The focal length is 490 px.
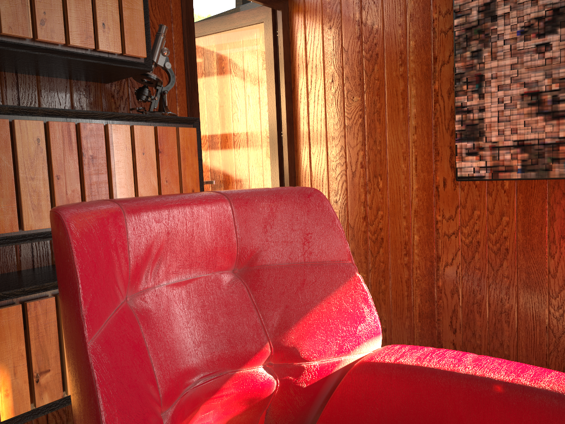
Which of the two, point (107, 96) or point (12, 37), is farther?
point (107, 96)

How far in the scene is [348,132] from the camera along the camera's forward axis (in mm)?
2534

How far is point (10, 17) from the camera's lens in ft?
4.39

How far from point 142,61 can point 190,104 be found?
52 cm

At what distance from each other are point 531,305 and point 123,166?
1706 millimetres

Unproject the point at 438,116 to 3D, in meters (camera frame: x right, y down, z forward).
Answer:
(0.71, -0.43, 2.22)

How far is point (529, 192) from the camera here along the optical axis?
79.0 inches

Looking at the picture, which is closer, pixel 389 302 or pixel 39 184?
pixel 39 184

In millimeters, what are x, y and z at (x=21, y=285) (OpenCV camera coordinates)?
(-765, 214, 1433)

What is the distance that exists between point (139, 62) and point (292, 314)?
1143 mm

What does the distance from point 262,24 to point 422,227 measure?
144 cm

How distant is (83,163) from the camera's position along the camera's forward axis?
1.50 m

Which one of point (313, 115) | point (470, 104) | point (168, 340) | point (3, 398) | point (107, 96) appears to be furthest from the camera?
point (313, 115)

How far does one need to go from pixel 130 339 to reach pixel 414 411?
0.49 meters

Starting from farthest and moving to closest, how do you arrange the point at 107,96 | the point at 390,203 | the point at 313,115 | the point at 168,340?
the point at 313,115
the point at 390,203
the point at 107,96
the point at 168,340

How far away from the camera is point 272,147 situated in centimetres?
279

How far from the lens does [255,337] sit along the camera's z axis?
932 millimetres

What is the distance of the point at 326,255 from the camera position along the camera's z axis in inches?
38.5

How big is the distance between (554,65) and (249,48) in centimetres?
160

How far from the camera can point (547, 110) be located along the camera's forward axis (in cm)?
189

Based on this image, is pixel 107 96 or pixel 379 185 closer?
pixel 107 96

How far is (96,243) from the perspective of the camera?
66 centimetres

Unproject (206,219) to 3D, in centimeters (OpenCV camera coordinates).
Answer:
(-14, 1, 91)
